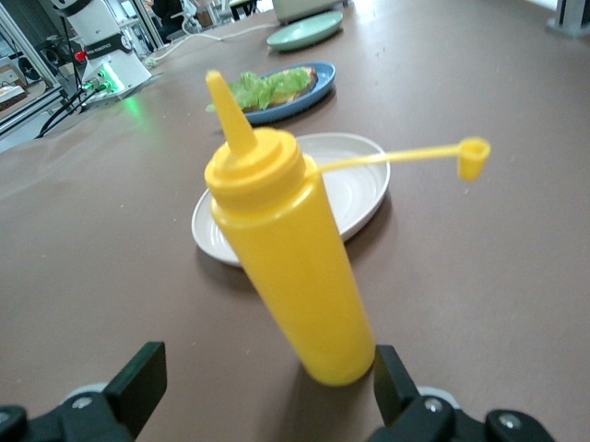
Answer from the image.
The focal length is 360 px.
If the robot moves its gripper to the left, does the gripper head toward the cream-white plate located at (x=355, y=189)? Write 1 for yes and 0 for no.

0

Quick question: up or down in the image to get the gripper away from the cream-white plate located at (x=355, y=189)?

Down

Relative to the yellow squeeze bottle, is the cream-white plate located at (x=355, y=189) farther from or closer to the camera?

Farther

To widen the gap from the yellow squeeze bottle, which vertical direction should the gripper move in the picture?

Down

